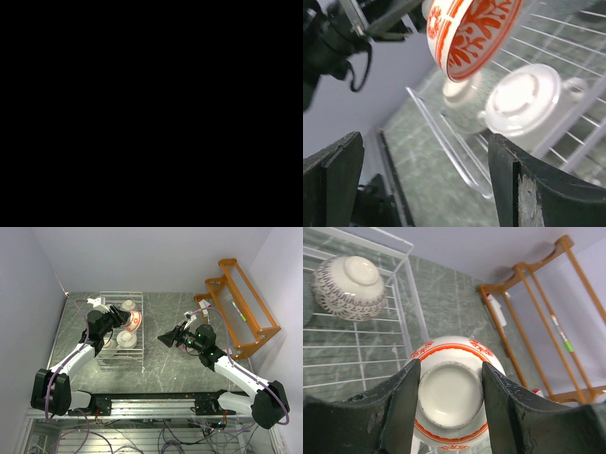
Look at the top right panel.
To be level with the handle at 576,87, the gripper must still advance 141 millimeters.
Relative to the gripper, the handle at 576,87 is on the right.
